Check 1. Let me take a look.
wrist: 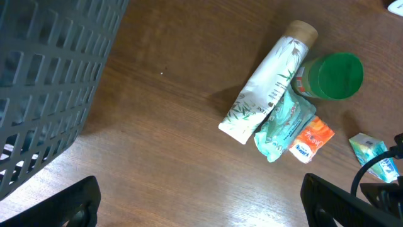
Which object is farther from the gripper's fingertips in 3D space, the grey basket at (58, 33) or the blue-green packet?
The blue-green packet
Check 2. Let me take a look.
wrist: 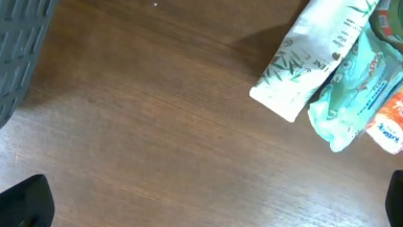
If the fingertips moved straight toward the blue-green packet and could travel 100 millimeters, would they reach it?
No
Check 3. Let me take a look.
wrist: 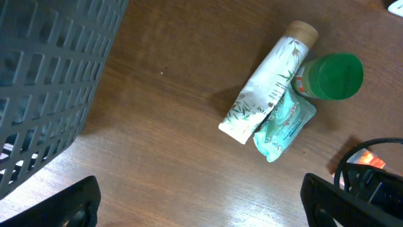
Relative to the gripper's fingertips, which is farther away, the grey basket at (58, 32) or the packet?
The packet
